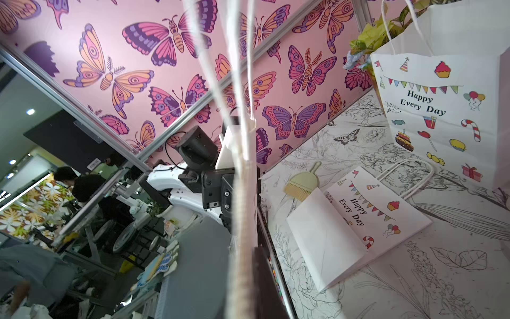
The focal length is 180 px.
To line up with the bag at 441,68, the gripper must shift right.
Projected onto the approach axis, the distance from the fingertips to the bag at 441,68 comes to 24.6 cm.
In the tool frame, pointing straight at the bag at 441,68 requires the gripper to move up.
